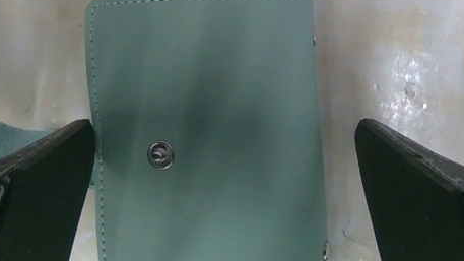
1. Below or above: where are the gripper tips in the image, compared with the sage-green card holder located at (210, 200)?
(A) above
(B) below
A
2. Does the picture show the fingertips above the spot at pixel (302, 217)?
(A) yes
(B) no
A
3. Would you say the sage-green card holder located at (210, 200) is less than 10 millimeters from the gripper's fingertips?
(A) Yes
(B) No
B
